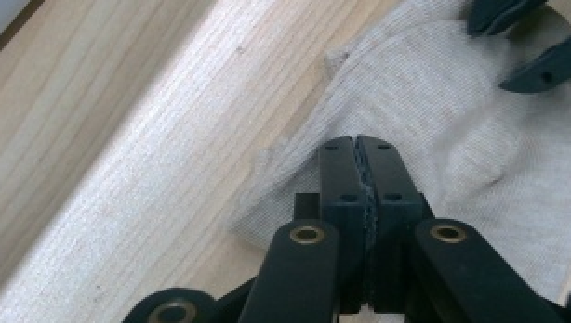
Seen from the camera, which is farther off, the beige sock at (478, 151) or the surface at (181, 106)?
the surface at (181, 106)
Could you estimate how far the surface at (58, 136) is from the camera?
around 125mm
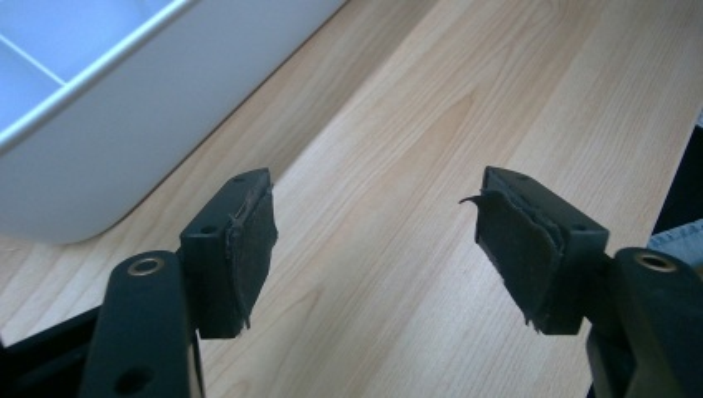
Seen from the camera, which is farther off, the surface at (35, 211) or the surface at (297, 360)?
the surface at (297, 360)
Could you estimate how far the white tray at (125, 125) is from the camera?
around 132mm
